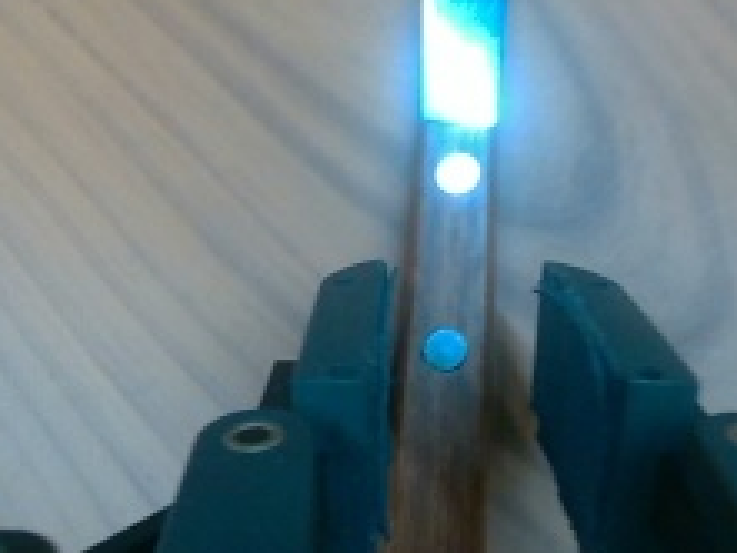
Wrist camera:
How far is the surface at (128,481) from where the picture was taken in mm?
Answer:
The camera sees the surface at (128,481) at a depth of 108 mm.
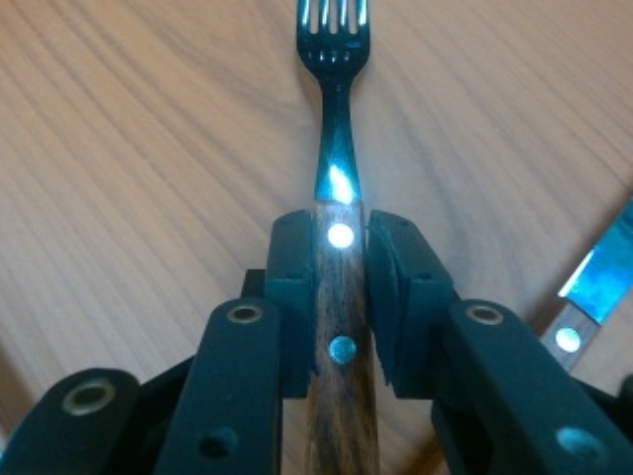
How far is the surface at (410,78) from where the picture was taken in mm?
Answer:
The camera sees the surface at (410,78) at a depth of 138 mm.
